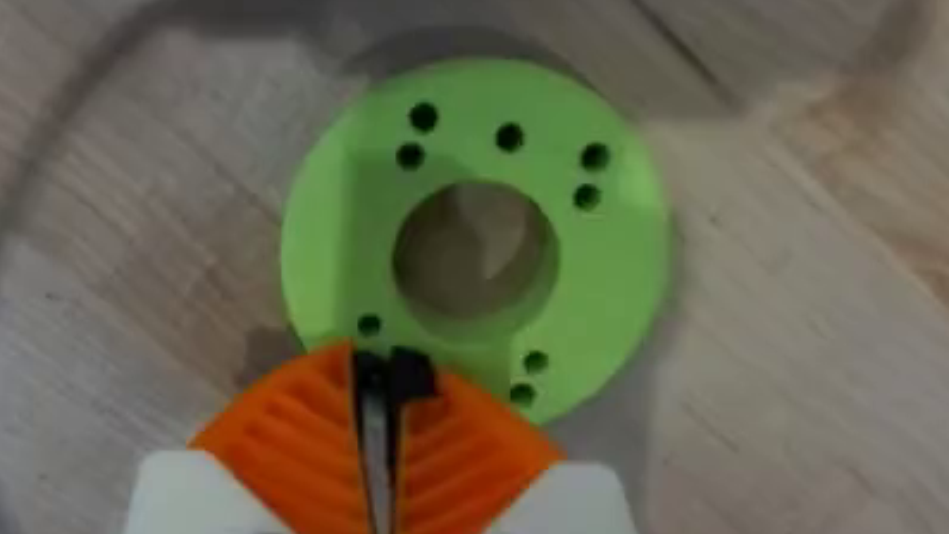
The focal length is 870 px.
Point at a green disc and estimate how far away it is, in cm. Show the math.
Position in the image: (470, 120)
Edge pixels: (304, 167), (666, 286)
Span in the image = sqrt((666 - 304)^2 + (286 - 167)^2) = 381 px
Physical span: about 8.5 cm
Depth = focal length * physical span / span in the image = 870 * 8.5 / 381 = 19.4 cm
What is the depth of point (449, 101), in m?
0.184
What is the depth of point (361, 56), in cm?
19.9
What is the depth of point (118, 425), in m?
0.229
